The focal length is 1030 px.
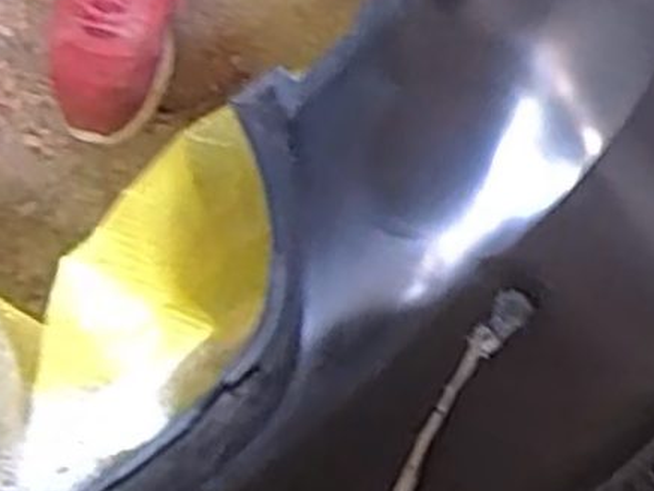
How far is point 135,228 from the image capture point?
0.741 metres

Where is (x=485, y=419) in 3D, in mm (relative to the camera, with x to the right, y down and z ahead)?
(112, 123, 764)

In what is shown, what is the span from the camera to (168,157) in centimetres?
82.2

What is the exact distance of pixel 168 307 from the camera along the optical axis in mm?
719

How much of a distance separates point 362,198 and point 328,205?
0.027m

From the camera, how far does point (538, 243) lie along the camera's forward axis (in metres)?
0.765

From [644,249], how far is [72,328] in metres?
0.408

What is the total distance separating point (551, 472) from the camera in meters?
0.762

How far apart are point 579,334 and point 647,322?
47 millimetres

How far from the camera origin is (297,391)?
79.2 cm

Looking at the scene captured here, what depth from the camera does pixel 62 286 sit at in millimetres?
710

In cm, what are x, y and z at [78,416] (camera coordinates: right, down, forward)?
(-17.0, 11.6, 70.2)

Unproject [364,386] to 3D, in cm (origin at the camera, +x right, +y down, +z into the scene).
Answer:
(2.7, 10.6, 80.0)

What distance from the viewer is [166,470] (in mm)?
737

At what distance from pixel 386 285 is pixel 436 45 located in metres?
0.188

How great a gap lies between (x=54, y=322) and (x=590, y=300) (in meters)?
0.383

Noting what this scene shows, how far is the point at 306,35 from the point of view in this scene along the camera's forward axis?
0.951 m

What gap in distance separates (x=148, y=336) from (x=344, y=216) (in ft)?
0.600
